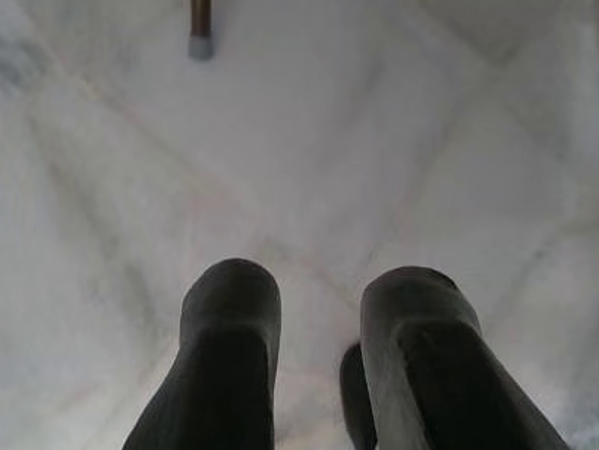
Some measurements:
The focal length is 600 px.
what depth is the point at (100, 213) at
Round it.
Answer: Around 0.63 metres.
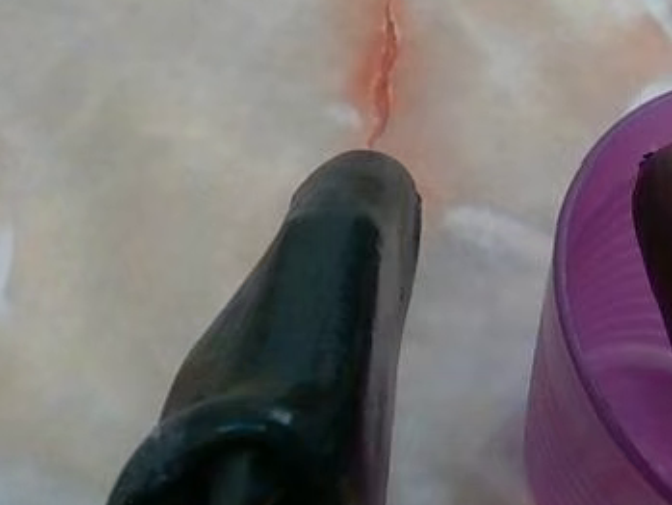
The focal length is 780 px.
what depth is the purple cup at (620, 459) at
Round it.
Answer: Around 0.09 metres.
